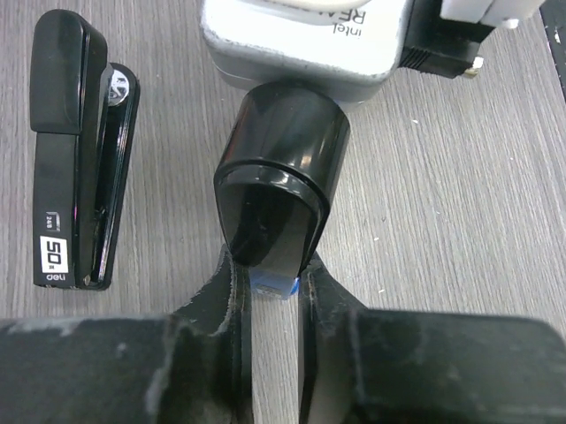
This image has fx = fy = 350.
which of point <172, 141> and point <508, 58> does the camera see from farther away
Point <508, 58>.

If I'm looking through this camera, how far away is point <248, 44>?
6.8 centimetres.

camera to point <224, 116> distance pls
24.4 centimetres.

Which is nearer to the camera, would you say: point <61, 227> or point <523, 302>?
Point <61, 227>.

